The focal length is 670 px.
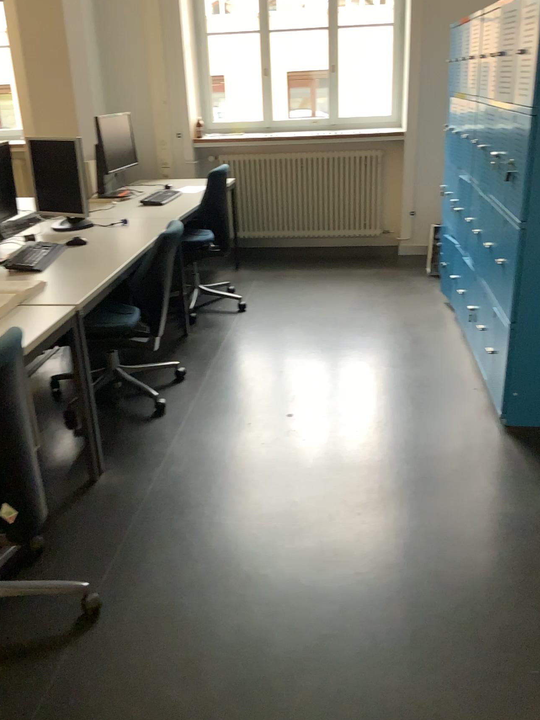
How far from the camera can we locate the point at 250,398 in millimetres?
3322

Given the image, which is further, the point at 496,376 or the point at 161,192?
the point at 161,192

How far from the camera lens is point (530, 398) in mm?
2769

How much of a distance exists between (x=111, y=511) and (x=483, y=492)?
1380mm

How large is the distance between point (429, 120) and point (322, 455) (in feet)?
10.2

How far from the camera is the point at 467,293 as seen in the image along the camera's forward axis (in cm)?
340

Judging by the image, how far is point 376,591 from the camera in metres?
2.07

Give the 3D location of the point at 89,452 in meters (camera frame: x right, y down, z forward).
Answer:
(-0.74, 0.37, 2.75)

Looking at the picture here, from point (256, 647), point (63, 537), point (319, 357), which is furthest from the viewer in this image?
point (319, 357)

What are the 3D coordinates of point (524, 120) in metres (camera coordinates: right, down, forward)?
(0.90, -0.85, 2.35)

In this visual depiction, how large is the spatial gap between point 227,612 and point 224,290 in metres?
3.05

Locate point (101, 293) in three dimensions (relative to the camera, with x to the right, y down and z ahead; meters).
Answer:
(-0.70, -0.27, 2.77)

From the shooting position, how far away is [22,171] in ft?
11.9

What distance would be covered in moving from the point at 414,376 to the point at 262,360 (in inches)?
32.8

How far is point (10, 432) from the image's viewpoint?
1694 millimetres

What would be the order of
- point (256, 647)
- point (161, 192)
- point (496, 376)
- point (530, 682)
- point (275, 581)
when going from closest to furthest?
point (530, 682)
point (256, 647)
point (275, 581)
point (496, 376)
point (161, 192)

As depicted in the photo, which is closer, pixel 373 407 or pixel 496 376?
pixel 496 376

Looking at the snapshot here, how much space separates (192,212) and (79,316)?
223 cm

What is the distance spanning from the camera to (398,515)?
2.41 meters

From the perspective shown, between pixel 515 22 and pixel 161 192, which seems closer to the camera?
pixel 515 22

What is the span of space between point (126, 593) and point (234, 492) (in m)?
0.61

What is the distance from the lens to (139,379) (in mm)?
3574

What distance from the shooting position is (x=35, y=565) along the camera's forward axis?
86.5 inches
